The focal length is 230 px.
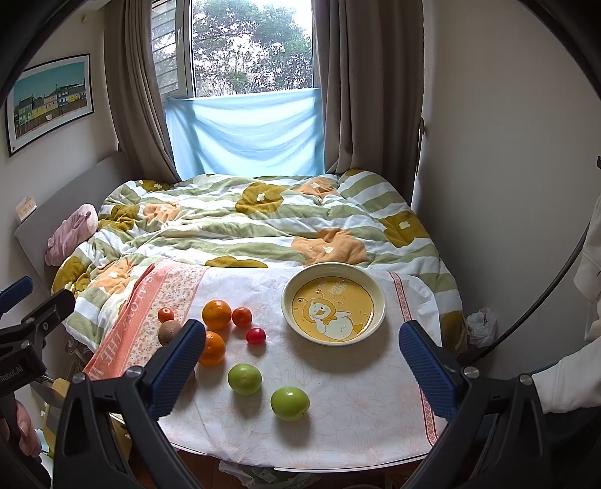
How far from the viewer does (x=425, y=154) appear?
3.812ft

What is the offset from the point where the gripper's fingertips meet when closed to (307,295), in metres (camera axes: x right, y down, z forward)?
(0.012, 0.042, 0.333)

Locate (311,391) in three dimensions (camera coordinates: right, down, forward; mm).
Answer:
(17, 210, 318)

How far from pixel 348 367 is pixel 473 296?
31.20 inches

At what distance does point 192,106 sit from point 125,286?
1289 mm

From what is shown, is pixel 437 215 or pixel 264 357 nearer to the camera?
pixel 264 357

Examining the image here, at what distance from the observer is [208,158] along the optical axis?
1.498 metres

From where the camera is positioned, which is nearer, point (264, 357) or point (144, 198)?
point (264, 357)

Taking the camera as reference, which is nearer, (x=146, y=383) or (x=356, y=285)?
(x=146, y=383)

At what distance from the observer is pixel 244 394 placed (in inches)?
11.56

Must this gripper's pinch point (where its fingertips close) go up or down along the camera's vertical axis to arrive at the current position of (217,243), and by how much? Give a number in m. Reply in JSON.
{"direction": "up", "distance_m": 0.095}

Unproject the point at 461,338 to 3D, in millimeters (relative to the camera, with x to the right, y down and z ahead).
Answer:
(520, 264, 582)

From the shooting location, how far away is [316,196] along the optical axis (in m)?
1.143

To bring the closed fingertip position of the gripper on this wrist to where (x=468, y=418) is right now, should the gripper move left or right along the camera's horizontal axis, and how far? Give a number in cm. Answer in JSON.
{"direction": "right", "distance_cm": 4.9}

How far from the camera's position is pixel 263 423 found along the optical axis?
27.5 cm

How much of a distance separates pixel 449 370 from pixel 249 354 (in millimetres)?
359

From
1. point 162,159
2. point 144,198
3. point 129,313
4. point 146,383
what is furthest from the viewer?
point 162,159

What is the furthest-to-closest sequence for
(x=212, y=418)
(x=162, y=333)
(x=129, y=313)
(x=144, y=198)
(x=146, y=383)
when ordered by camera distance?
(x=144, y=198) > (x=129, y=313) > (x=162, y=333) > (x=212, y=418) > (x=146, y=383)

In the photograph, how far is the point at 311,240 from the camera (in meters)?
0.907

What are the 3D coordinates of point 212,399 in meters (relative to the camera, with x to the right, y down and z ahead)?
(-0.144, 0.230, 0.300)

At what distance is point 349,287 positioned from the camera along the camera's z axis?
0.474 metres

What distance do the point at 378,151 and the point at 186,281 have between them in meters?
1.222

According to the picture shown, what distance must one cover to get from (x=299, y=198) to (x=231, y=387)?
0.876 m

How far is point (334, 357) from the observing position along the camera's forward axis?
36.2cm

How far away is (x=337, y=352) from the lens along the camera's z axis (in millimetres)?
369

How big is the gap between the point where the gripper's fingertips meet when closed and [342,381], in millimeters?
265

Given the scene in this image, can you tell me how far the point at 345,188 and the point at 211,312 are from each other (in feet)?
3.420
